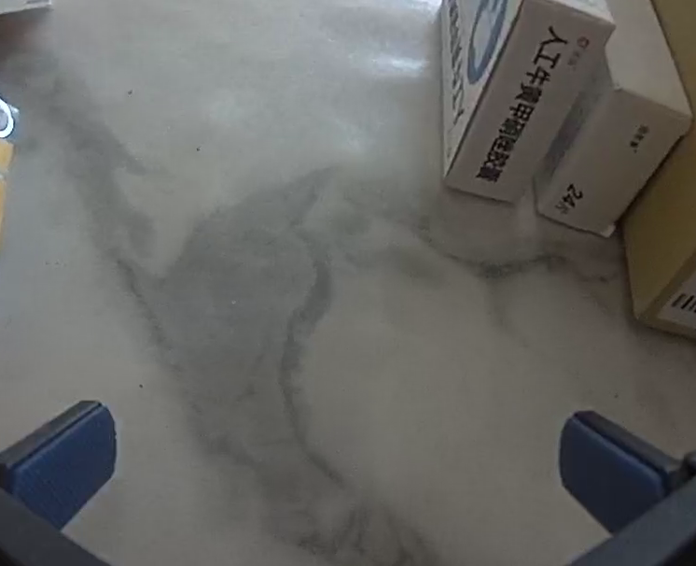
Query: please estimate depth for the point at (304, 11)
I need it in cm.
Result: 30.1 centimetres.
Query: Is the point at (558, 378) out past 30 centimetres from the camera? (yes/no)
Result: No.
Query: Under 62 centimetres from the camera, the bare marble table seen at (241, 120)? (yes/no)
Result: Yes.
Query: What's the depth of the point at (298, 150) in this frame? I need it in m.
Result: 0.247 metres.
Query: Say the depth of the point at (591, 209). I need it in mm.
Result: 243 millimetres.
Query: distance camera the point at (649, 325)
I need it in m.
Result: 0.233 metres.
